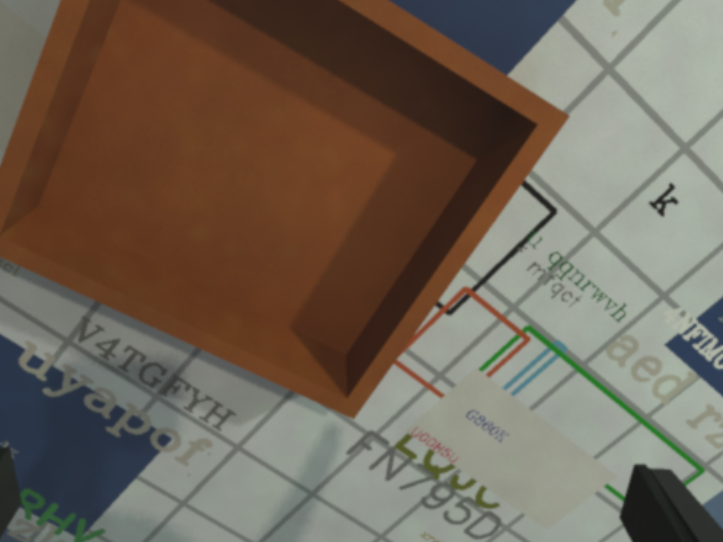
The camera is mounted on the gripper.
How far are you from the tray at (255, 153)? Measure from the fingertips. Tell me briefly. Straight-line range from the fingertips to the tray: 139 mm.
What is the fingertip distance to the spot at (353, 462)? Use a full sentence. The straight-line distance between the gripper tips and the spot at (353, 462) is 183 mm.
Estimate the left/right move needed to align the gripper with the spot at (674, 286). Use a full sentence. Centering the tool tip on the spot at (674, 286) calls for a sideways translation of 126 mm right.
